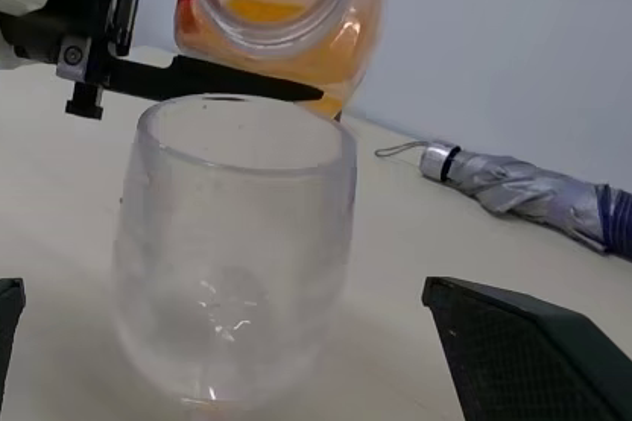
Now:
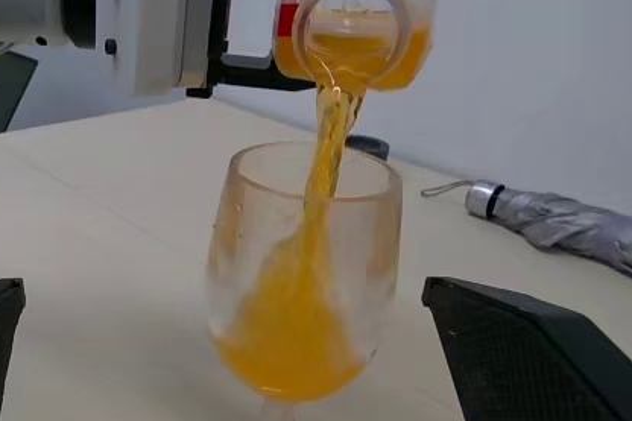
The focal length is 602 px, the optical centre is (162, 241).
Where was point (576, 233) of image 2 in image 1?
[531, 198]
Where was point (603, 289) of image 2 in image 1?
[556, 259]
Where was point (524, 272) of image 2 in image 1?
[478, 240]
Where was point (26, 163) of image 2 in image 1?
out of view
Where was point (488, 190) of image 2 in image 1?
[444, 152]
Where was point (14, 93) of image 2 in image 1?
out of view
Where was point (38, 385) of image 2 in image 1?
out of view
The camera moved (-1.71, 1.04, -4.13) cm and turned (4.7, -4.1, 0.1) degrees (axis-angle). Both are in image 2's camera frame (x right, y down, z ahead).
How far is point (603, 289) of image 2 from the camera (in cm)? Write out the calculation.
Match in image 1: (556, 259)
Lens distortion: too large to triangulate
Depth ≈ 45.8 cm
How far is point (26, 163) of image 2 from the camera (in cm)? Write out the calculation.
Match in image 1: out of view, so can't triangulate
Depth ≈ 64.0 cm
